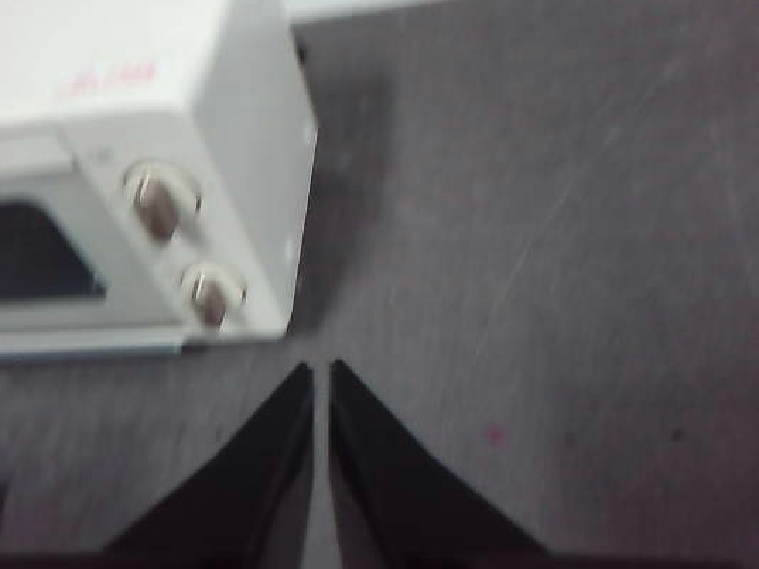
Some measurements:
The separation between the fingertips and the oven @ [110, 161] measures 20 cm.
